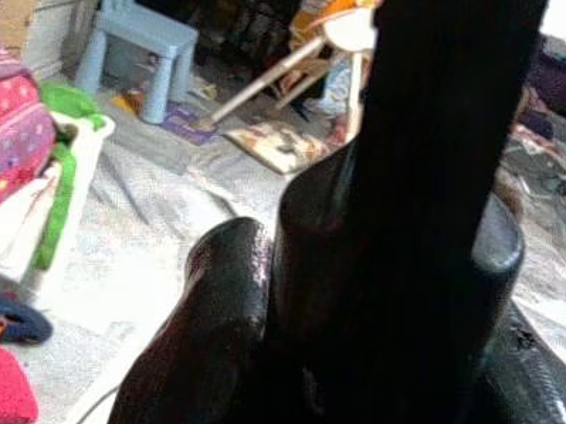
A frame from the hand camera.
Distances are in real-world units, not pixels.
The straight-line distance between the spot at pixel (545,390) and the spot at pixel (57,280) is 1091 millimetres.
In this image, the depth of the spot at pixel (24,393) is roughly 889 millimetres.
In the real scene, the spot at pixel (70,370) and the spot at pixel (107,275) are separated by 257 millimetres, point to point.
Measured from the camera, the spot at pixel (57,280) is 1053 millimetres away.
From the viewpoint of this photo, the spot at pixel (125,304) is 1168 millimetres away.
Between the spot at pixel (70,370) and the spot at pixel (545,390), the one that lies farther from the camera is the spot at pixel (70,370).
